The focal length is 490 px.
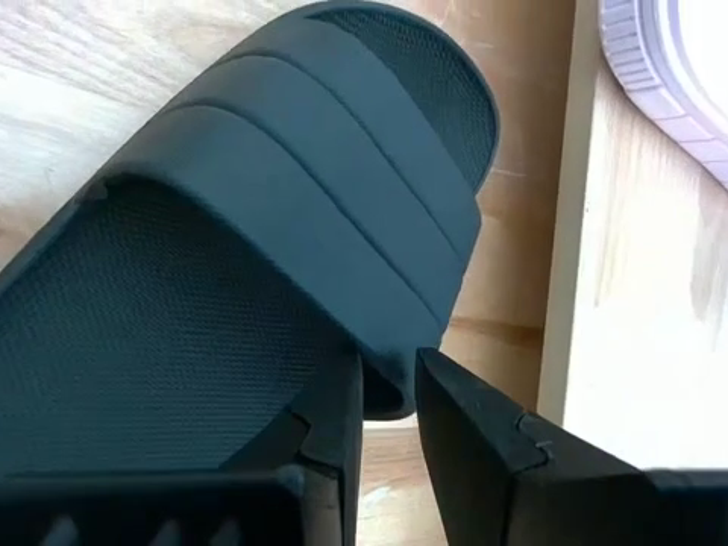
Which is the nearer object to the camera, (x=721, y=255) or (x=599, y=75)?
(x=599, y=75)

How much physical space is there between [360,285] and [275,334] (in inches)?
1.45

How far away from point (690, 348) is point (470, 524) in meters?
0.218

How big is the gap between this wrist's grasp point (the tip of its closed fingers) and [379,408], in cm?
3.0

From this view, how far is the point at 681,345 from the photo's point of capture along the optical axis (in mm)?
234

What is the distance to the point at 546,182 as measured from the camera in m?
0.246

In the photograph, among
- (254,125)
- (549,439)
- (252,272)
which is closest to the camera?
(549,439)

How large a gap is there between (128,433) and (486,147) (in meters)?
0.152

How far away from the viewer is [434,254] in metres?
0.145

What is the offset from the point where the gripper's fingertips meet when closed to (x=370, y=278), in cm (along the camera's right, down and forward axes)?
(-0.4, -1.9, 2.0)

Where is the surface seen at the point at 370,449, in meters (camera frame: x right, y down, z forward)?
(0.002, 0.068, 0.189)

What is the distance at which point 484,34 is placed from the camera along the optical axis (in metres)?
0.218

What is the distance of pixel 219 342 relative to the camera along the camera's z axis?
0.142m

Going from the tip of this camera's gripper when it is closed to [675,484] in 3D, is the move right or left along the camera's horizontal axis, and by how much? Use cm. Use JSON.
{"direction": "right", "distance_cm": 1.7}

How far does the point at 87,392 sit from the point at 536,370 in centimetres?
19.9

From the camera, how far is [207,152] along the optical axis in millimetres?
110

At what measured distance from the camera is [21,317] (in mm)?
117

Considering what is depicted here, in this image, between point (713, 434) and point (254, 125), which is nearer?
point (254, 125)

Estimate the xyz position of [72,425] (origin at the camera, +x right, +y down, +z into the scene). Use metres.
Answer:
(-0.076, 0.040, 0.123)

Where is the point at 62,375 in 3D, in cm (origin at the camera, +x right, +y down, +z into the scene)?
(-7.7, 2.6, 12.2)

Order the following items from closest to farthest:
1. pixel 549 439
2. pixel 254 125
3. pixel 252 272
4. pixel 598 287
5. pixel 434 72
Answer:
pixel 549 439
pixel 254 125
pixel 252 272
pixel 434 72
pixel 598 287

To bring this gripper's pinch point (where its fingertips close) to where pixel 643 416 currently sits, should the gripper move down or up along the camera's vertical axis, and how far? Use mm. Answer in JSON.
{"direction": "down", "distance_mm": 42}

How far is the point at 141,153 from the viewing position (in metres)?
0.110

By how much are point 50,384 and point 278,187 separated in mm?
77

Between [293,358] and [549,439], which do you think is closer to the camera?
[549,439]

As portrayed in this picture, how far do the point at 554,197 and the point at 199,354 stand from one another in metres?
0.191

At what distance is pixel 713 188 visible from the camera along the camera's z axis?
0.249m
